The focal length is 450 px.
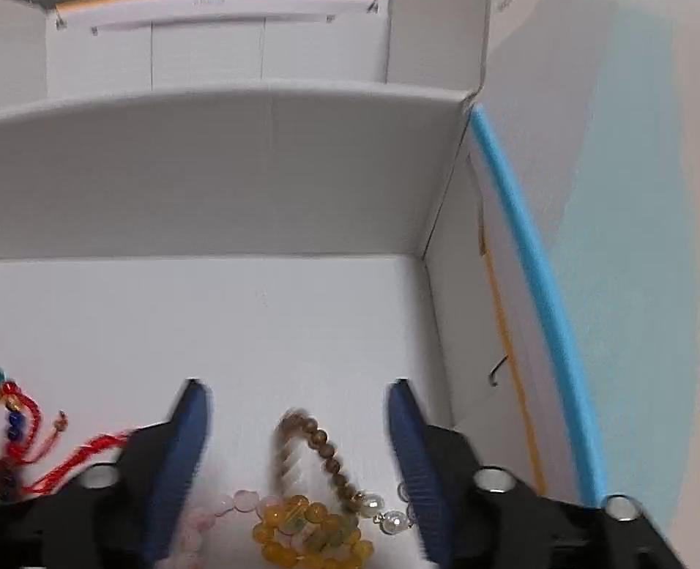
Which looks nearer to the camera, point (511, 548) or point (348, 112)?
point (511, 548)

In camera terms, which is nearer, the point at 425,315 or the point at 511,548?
the point at 511,548

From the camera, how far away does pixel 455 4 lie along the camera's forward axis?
217 mm

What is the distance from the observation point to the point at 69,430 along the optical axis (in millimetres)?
202

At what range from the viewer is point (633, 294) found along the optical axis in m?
0.302

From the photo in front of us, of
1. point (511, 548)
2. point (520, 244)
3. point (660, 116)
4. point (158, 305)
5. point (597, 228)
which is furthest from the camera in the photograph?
point (660, 116)

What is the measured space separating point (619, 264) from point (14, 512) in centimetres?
38.7

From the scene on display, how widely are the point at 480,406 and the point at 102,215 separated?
229 millimetres

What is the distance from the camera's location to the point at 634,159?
1.419 feet

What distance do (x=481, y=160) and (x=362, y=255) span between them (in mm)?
116

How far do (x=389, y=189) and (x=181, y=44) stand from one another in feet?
0.903

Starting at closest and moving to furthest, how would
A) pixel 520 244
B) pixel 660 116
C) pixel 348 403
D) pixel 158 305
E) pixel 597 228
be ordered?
pixel 520 244, pixel 348 403, pixel 158 305, pixel 597 228, pixel 660 116

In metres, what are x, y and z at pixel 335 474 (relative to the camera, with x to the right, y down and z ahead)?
(-0.006, 0.094, 0.208)

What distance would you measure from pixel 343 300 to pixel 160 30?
12.38 inches

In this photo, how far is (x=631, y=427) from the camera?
9.26 inches

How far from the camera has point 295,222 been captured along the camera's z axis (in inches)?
10.09

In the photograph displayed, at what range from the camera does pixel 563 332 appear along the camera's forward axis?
13.3cm

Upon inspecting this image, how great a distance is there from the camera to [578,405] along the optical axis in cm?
12.0

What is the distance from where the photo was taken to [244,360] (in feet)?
0.785

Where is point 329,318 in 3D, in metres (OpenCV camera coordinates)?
(-0.012, 0.020, 0.260)

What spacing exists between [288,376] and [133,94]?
0.164 m

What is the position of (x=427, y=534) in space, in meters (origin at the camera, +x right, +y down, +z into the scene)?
(0.017, 0.050, 0.081)

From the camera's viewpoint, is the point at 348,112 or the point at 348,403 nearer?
the point at 348,112
